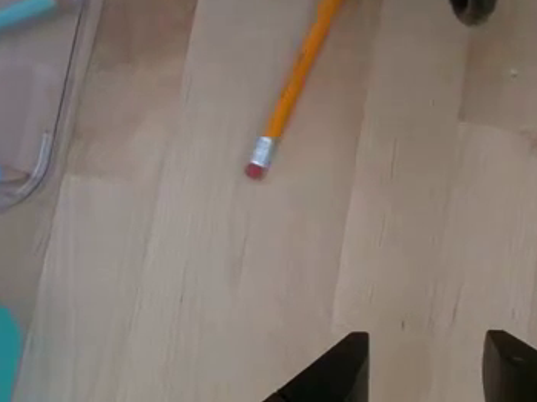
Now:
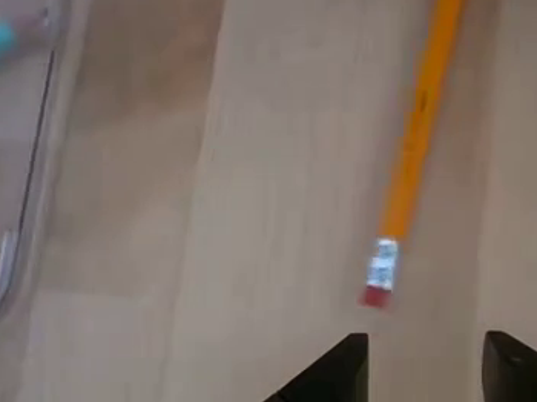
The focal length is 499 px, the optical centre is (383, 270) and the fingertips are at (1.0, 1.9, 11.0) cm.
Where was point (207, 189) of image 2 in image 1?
[183, 117]
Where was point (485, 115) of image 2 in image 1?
[367, 79]
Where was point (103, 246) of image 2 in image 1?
[112, 147]
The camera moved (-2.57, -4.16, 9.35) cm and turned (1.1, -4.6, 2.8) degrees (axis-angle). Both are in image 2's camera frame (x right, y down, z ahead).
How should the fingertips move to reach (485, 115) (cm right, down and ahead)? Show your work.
In image 1: (367, 79)
Lens distortion: small
Corrected for the turn = (367, 79) rotated by (-1.1, 4.6, -2.8) degrees = (398, 90)
Parallax in x = 398 - 485 = -87 px
Pixels from centre = 398 - 383 = 15 px
Depth = (focal length * move right - pixels from centre * move ahead) / parallax = (499 * (-2.57) - 15 * 9.35) / (-87) = (-1282.43 - 140.25) / (-87) = -1422.68 / (-87) = 16.4 cm
Right of the camera = (x - centre x) * depth / focal length = (485 - 383) * 16.4 / 499 = 3.4 cm
Down from the camera = (y - centre y) * depth / focal length = (115 - 270) * 16.4 / 499 = -5.1 cm
Offset = (right, down, depth) - fingertips = (3.4, -5.1, 16.4) - (1.0, 1.9, 11.0) = (2.4, -7.0, 5.4) cm
Between the fingers? no
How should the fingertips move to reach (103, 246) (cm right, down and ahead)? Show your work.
In image 1: (112, 147)
Lens distortion: small
Corrected for the turn = (112, 147) rotated by (-1.1, 4.6, -2.8) degrees = (158, 174)
Parallax in y = 174 - 246 = -72 px
Pixels from centre = 174 - 270 = -96 px
Depth = (focal length * move down - pixels from centre * move ahead) / parallax = (499 * (-4.16) - (-96) * 9.35) / (-72) = (-2075.84 - (-897.6)) / (-72) = -1178.24 / (-72) = 16.4 cm
Right of the camera = (x - centre x) * depth / focal length = (103 - 383) * 16.4 / 499 = -9.2 cm
Down from the camera = (y - centre y) * depth / focal length = (246 - 270) * 16.4 / 499 = -0.8 cm
Offset = (right, down, depth) - fingertips = (-9.2, -0.8, 16.4) - (1.0, 1.9, 11.0) = (-10.2, -2.7, 5.4) cm
Between the fingers? no
